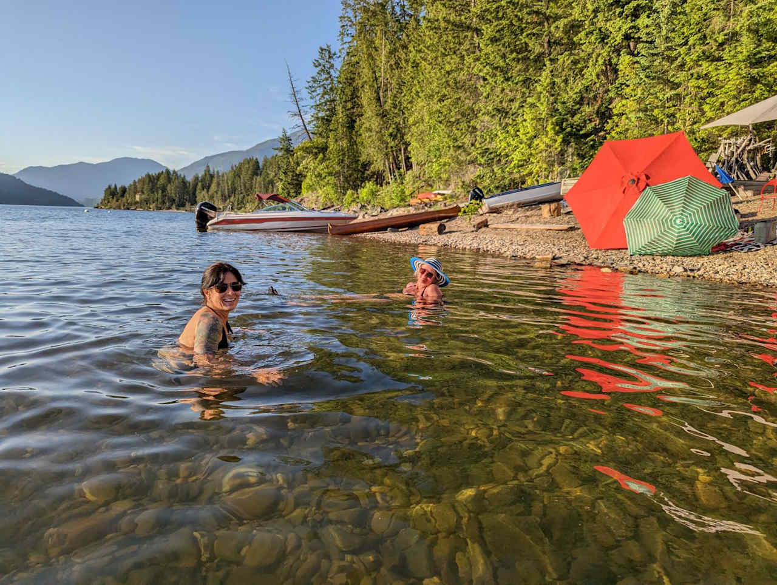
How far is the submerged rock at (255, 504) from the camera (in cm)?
232.4
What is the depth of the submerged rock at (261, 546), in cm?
200.8
